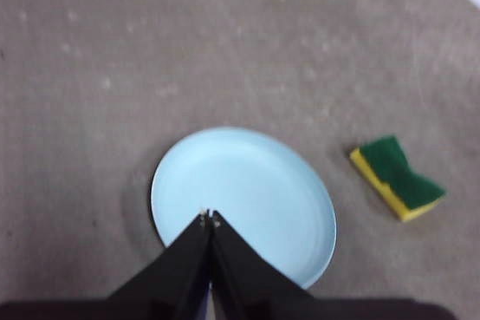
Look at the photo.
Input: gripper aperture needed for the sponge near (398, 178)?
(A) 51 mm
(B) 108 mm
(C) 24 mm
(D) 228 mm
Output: A
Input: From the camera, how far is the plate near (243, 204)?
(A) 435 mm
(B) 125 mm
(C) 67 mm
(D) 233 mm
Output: A
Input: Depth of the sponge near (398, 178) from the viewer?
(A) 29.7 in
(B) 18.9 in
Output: B
